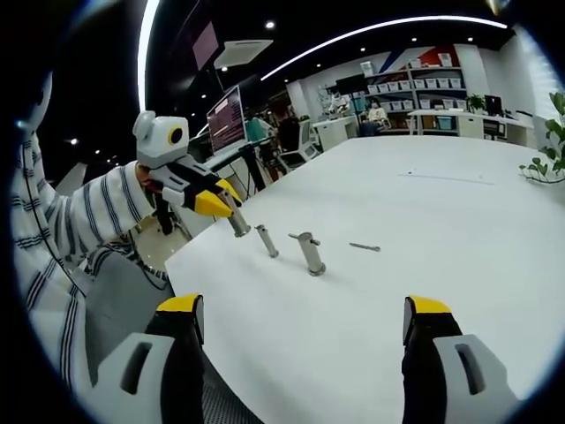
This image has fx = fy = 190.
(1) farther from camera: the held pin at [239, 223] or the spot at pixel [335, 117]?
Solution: the spot at pixel [335, 117]
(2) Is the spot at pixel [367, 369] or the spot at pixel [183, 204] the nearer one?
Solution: the spot at pixel [367, 369]
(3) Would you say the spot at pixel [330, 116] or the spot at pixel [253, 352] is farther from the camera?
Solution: the spot at pixel [330, 116]
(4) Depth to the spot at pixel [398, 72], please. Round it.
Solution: 10 feet
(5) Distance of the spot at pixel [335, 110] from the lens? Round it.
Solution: 13 feet
